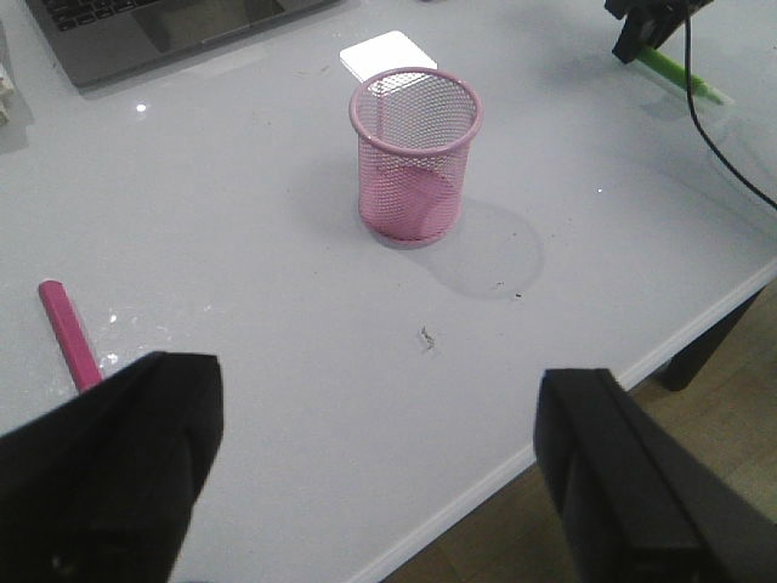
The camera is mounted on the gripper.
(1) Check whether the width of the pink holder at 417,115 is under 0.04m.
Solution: No.
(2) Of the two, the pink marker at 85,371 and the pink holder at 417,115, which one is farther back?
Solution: The pink holder.
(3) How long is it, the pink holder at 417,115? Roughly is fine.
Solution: 0.13m.
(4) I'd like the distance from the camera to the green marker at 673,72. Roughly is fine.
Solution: 0.57m.
